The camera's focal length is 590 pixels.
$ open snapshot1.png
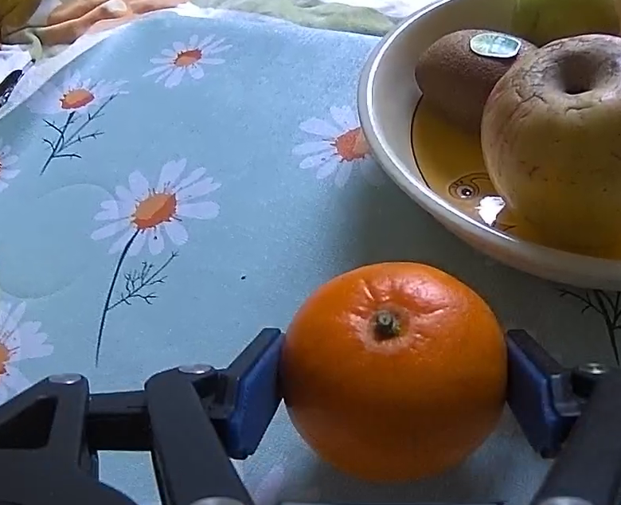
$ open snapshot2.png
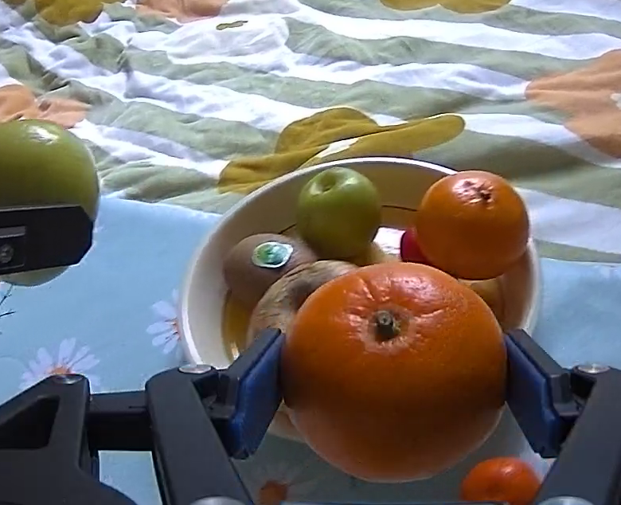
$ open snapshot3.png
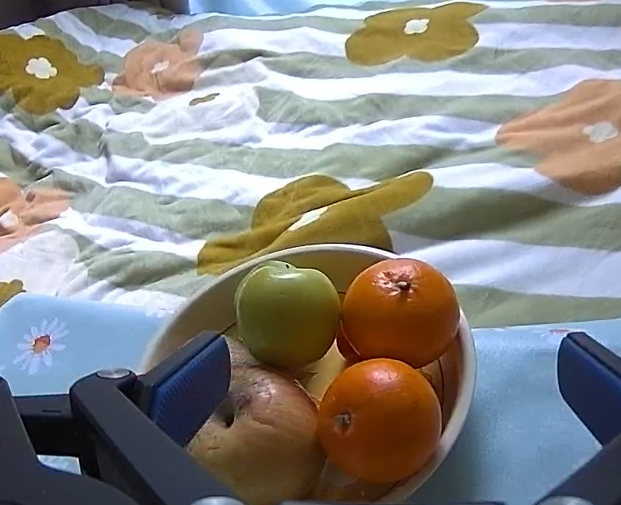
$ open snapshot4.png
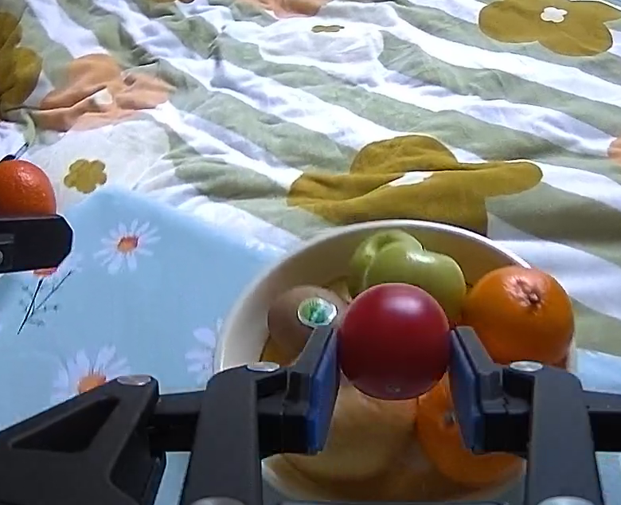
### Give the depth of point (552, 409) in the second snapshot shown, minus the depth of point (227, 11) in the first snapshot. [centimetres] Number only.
-71.1

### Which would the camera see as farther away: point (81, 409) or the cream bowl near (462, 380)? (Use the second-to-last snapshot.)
cream bowl near (462, 380)

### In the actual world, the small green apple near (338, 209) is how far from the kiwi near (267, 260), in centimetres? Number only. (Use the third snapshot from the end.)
5.1

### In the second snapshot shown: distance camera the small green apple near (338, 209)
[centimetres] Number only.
34.0

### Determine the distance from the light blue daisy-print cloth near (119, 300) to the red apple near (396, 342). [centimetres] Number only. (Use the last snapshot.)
32.9

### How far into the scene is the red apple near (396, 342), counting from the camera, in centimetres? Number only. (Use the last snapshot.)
13.3

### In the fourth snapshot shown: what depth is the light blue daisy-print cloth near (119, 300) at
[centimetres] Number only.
41.9

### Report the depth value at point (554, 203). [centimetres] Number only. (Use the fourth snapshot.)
64.4

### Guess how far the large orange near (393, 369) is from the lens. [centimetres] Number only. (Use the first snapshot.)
11.4

